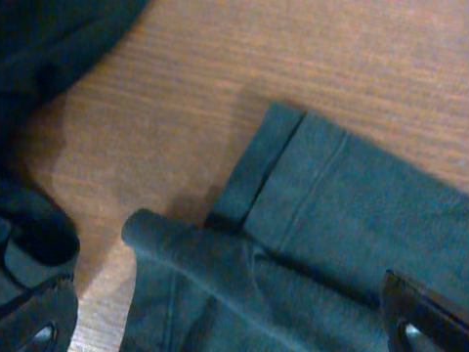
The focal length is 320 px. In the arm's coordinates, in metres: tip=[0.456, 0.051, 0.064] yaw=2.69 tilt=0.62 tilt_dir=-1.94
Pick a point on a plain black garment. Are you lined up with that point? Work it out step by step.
Plain black garment: at (259, 282)
Going straight down, the gripper lands at: (235, 267)
Gap right in the image ~ 0.012 m
Gap up in the image ~ -0.008 m
Image right, in the arm's axes = (cos(yaw), sin(yaw)) = (cos(2.69), sin(2.69)) = (-0.900, 0.436)
Image up, in the arm's axes = (-sin(yaw), cos(yaw)) = (-0.436, -0.900)
Move = gap right * image right + gap up * image up = 0.012 * (-0.900, 0.436) + (-0.008) * (-0.436, -0.900) = (-0.007, 0.012) m
Target = tip + move = (0.456, 0.051) + (-0.007, 0.012) = (0.449, 0.063) m
Length of the move = sqrt((-0.007)**2 + 0.012**2) = 0.014 m
Lined up (within 0.02 m)? 0.014 < 0.02, so yes
